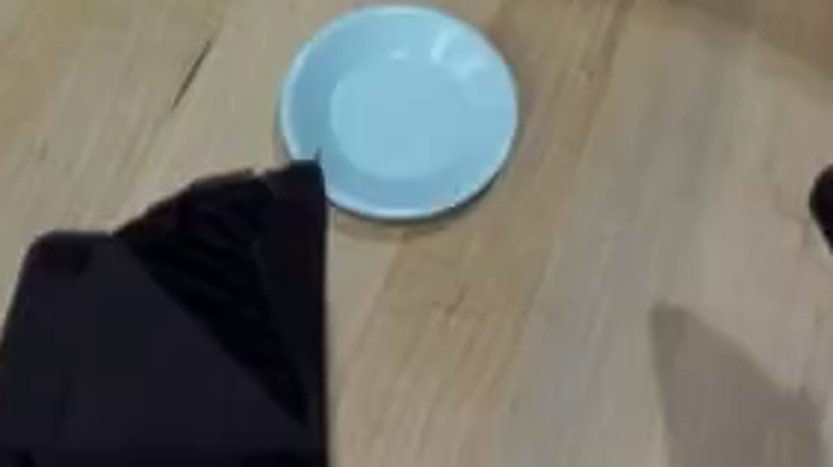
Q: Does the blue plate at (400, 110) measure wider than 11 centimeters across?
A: No.
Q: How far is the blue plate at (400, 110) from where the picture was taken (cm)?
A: Approximately 36.5 centimeters.
